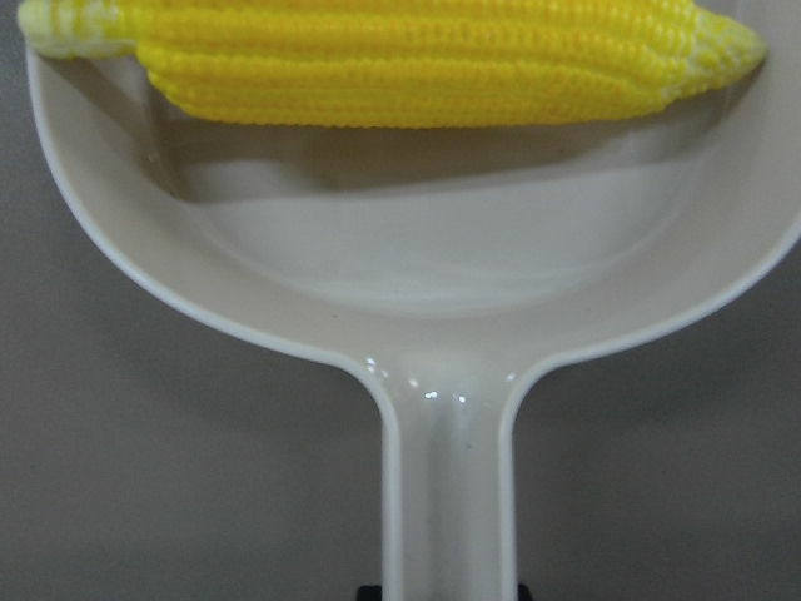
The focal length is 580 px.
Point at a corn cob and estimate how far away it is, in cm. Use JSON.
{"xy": [401, 61], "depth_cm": 14.9}
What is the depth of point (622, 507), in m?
0.212
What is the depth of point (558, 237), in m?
0.195
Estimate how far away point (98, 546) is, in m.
0.204
